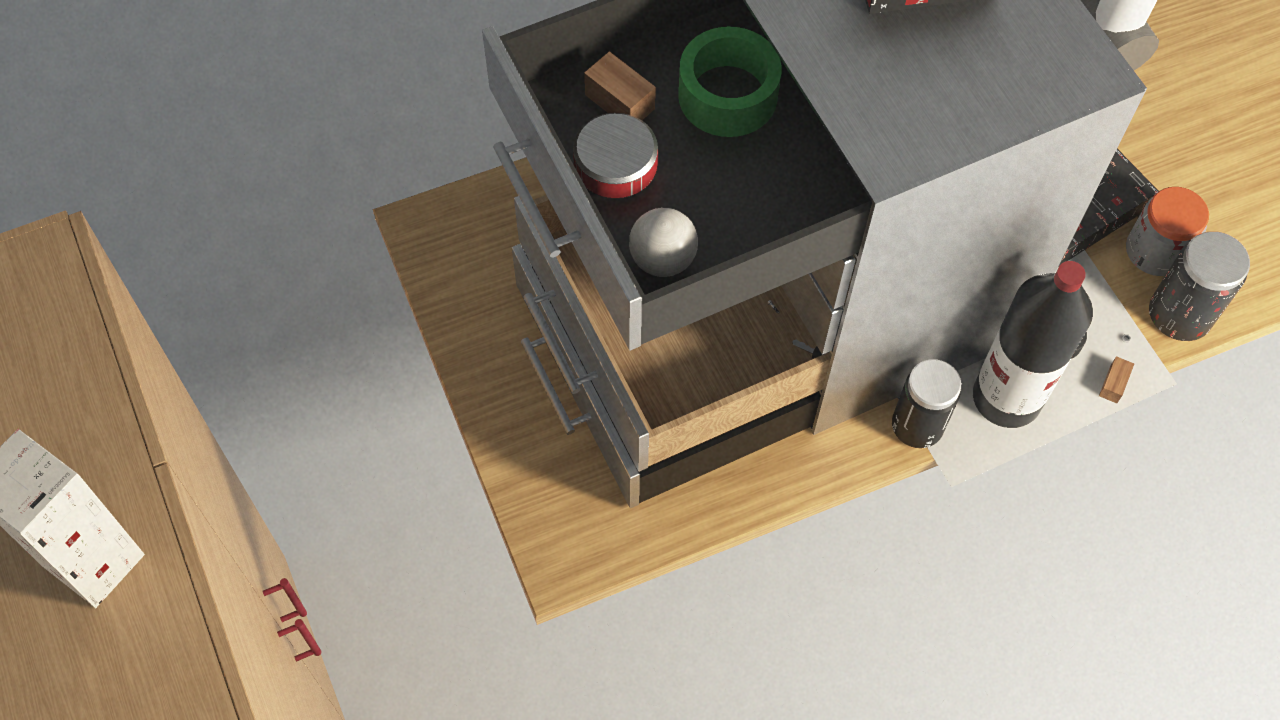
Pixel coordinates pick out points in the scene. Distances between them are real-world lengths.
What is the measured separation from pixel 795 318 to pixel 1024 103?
0.46m

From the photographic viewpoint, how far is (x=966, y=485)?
9.124 ft

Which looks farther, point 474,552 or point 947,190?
point 474,552

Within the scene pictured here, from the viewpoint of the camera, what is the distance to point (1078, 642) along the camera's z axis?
104.53 inches

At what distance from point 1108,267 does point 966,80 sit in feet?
2.04

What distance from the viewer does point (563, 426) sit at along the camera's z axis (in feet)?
6.12

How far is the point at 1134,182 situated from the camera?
2.05 m

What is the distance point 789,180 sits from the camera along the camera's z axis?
158.0 cm

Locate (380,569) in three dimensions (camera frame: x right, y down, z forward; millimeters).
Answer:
(-450, 363, 2702)

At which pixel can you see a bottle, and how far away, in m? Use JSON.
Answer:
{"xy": [1033, 346], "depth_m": 1.745}

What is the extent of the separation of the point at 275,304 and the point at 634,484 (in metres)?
1.33

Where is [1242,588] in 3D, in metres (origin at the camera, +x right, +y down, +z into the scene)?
(1.043, 0.396, 2.700)

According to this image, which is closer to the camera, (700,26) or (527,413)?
(700,26)

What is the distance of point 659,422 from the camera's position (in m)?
1.81

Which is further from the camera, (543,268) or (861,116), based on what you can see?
(543,268)

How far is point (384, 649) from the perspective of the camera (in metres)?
2.64

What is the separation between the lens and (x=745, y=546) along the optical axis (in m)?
2.73

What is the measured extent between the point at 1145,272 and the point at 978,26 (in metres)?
0.62
